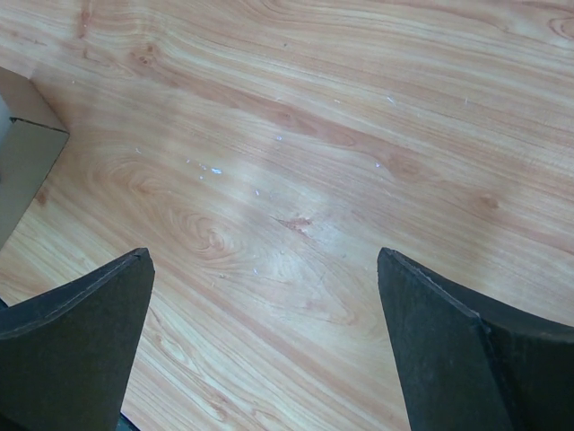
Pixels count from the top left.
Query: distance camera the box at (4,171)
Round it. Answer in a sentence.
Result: That's 31 centimeters.
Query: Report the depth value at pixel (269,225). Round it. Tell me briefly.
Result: About 26 centimeters from the camera.
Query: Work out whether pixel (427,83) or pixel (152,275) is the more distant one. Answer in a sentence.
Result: Pixel (427,83) is the farther one.
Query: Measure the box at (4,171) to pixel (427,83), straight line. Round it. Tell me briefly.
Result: Roughly 34 centimeters in a straight line.
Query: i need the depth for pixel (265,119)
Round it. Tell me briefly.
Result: 27 centimeters, roughly.
